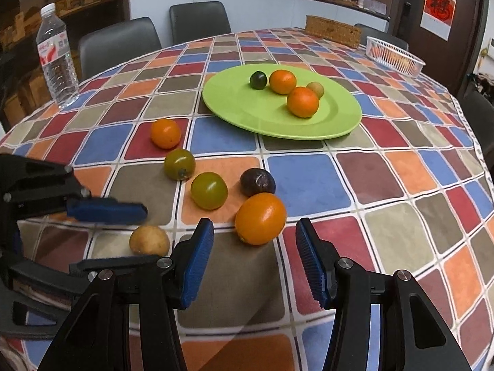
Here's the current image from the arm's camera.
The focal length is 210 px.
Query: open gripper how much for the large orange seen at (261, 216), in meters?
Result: 0.035
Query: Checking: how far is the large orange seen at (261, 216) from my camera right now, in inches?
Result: 5.1
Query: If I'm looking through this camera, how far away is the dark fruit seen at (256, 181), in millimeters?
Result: 157
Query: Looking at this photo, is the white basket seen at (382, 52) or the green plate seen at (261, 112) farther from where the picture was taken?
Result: white basket
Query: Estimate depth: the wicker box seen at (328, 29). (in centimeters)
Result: 72.9
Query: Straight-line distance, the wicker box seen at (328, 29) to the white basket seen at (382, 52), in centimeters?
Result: 27.5
